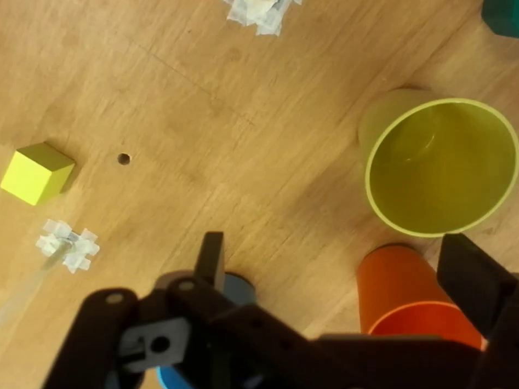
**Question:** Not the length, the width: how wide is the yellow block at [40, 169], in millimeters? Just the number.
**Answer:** 40

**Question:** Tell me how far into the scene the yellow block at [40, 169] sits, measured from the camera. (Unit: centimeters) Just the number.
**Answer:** 28

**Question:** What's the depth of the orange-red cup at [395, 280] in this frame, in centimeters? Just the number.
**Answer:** 28

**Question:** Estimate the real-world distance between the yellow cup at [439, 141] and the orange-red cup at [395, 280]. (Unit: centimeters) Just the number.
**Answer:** 10

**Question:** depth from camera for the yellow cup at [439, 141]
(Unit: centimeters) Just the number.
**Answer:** 27

